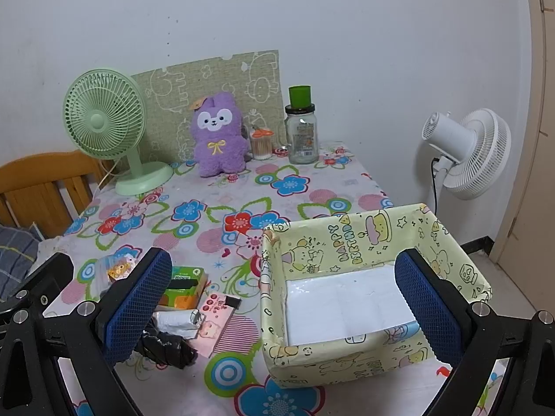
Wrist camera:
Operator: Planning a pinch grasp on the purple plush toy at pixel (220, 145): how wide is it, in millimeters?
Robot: Somewhere near 123 mm.
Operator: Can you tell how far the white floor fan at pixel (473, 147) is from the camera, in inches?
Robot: 24.8 in or so.
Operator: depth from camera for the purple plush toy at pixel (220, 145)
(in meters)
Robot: Around 0.642 m.
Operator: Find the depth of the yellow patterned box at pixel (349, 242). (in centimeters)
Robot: 30.3 cm, roughly.
